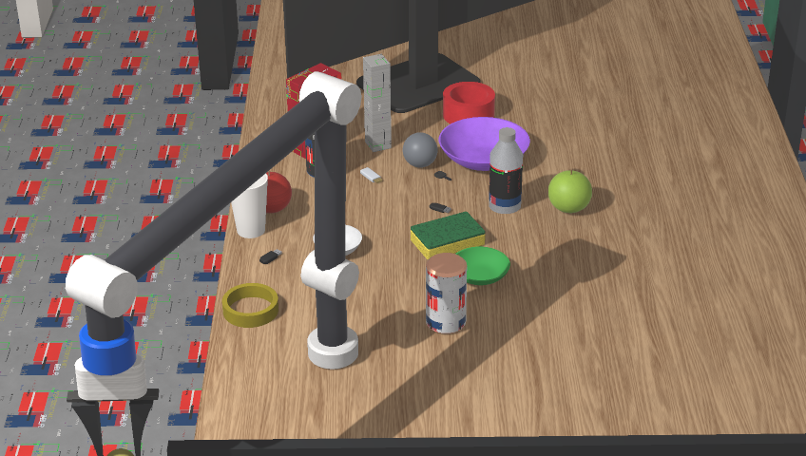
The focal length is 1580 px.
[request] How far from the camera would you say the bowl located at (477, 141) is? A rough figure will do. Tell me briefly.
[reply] I'd say 3.1 m.
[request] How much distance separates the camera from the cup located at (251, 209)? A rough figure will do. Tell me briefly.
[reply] Estimated at 2.8 m.
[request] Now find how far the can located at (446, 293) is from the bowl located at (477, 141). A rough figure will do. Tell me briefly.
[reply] 0.6 m
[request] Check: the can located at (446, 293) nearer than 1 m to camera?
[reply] No
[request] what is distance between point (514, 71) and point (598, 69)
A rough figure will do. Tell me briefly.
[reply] They're about 0.2 m apart.
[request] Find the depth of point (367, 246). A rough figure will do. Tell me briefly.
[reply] It's 2.8 m away.
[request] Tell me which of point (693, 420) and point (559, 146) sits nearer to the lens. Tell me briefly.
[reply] Point (693, 420), I think.
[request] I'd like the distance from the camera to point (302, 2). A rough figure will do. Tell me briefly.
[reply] Approximately 3.0 m.
